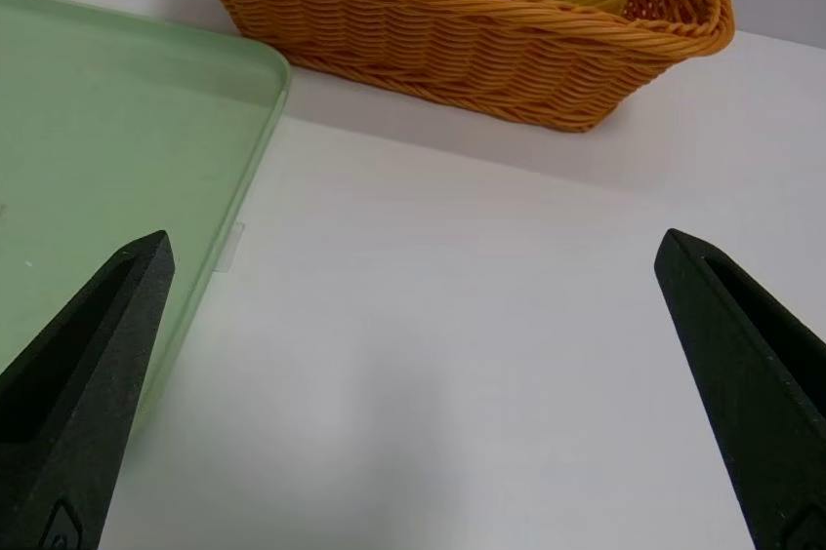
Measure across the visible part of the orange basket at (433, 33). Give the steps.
Physical size ≈ 26.0 cm
Opposite edges: (238, 26), (733, 26)
Size in the image = 733 − 238 = 495 px
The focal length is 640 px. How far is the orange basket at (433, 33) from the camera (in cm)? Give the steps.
Distance = focal length × physical size / size in the image = 640 × 26.0 / 495 = 33.6 cm
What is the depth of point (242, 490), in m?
0.234
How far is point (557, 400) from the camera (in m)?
0.270
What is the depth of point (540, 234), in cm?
32.7
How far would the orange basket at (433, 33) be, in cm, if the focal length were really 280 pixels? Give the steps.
Distance = focal length × physical size / size in the image = 280 × 26.0 / 495 = 14.7 cm
